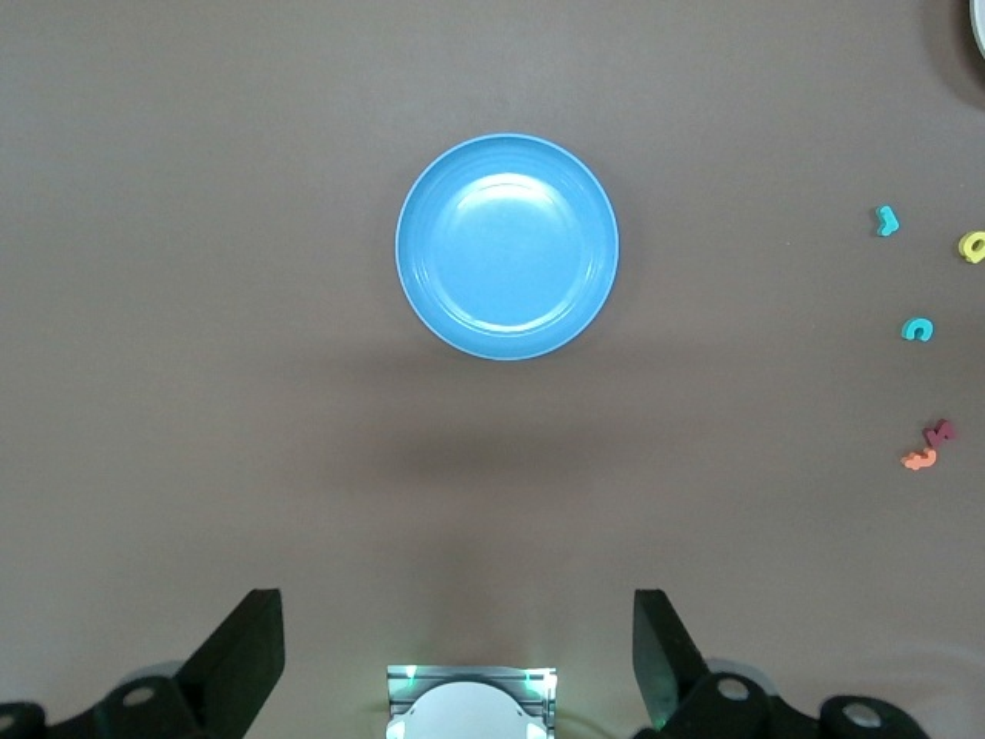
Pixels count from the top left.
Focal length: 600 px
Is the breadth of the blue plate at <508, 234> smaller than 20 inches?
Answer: yes
